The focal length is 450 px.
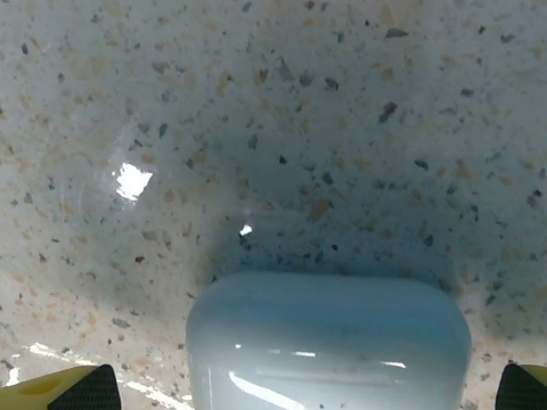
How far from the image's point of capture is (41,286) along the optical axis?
4.46 inches

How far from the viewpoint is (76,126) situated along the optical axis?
0.097 metres

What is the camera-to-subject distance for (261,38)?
8.6cm

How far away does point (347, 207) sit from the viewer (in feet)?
0.310

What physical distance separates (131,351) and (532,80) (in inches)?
4.36

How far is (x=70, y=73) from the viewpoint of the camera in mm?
94

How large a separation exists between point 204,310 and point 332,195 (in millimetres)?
36

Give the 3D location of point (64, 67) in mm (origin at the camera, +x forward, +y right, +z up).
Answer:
(93, -42, 28)

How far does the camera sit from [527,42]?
0.258 ft

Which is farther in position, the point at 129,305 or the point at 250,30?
the point at 129,305

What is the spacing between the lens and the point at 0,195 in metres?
0.106

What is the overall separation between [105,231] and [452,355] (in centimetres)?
8.1

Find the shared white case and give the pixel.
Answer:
(327, 366)

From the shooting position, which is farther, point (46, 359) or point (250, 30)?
point (46, 359)

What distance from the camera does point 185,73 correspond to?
0.296 ft

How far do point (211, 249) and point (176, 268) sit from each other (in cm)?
1.0

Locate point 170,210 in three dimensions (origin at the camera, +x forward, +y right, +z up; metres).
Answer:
(0.101, -0.023, -0.001)

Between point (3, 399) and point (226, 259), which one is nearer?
point (3, 399)
